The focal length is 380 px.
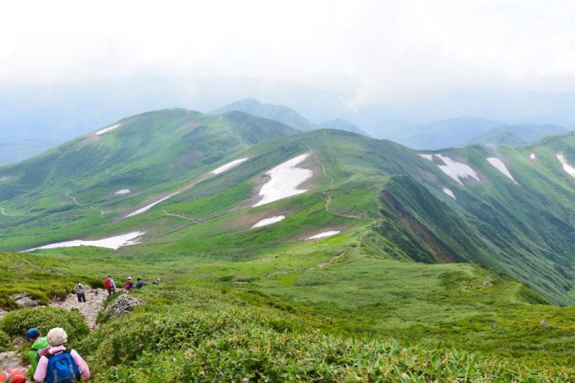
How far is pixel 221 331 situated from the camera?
41.8 feet

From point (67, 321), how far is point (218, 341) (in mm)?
18223

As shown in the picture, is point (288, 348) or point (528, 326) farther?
point (528, 326)

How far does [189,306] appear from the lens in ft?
83.3

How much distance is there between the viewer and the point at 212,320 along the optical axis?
45.3 ft

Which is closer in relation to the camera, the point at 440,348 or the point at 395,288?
the point at 440,348

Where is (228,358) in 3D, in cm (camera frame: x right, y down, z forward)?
(-127, 367, 832)

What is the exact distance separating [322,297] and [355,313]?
394 inches

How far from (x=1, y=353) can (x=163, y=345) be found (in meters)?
12.7

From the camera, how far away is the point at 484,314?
4472 centimetres

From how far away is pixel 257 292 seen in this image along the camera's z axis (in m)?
55.8

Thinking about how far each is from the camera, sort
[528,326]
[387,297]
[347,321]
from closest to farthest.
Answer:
[528,326]
[347,321]
[387,297]

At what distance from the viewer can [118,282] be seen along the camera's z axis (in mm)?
75466

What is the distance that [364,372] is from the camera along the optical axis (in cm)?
787

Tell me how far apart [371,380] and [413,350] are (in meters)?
3.05

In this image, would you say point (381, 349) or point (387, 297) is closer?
point (381, 349)

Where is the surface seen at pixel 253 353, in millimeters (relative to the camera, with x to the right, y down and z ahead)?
(-758, 3684, 8566)

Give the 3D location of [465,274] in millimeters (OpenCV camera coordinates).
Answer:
(32674, 15477, 67450)

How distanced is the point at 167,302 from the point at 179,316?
1699 cm

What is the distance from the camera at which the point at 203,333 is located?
1264cm

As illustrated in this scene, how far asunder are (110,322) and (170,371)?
13679mm

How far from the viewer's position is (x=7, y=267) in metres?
75.5

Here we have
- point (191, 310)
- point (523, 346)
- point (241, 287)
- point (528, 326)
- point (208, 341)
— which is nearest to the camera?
point (208, 341)
